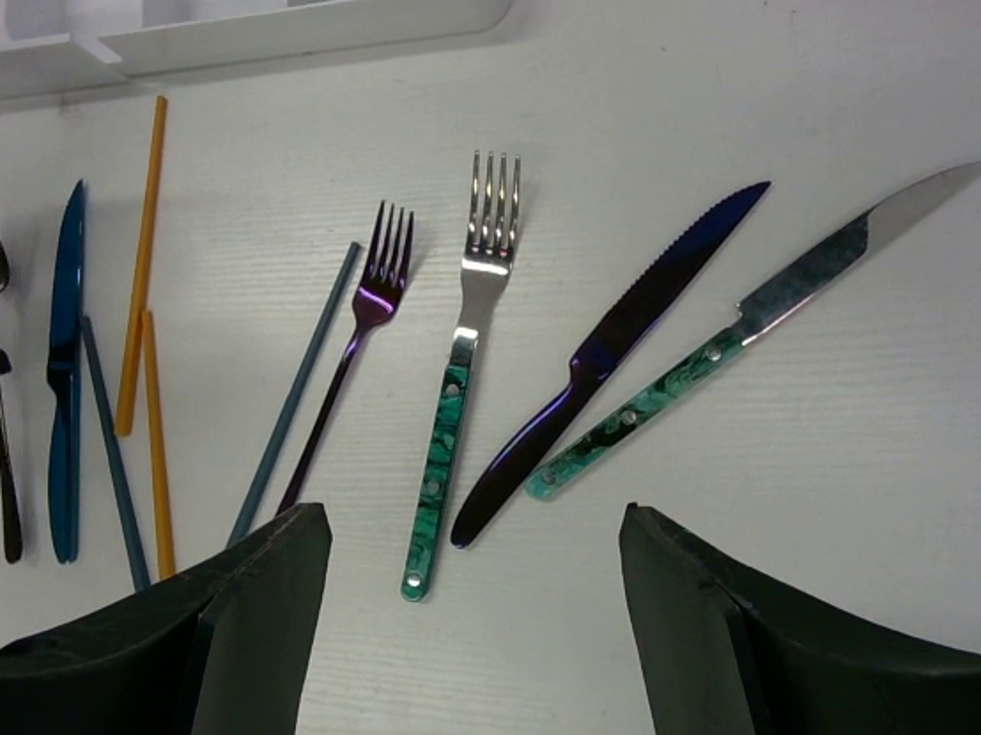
Query: To tap the blue knife located at (64, 379) on the edge nearest to the gripper, which edge should the gripper aim for, left or right as seen by the camera?
[A] left
[B] right
Result: B
Query: If the dark purple knife located at (663, 282) is going to bump into the teal-handled knife located at (888, 220) by moving sideways, it has to move which way in the picture, right or left?
[A] left
[B] right
Result: B
Query: Seen from the reverse side of a transparent slide of this photo, which side of the dark purple knife located at (663, 282) is the teal-handled knife located at (888, 220) on: right or left?
[A] right
[B] left
Result: B
Query: If a right-to-left scan line sweeps across the photo, does it pass the gripper after or before the blue knife located at (64, 379)?
[A] after
[B] before
Result: B
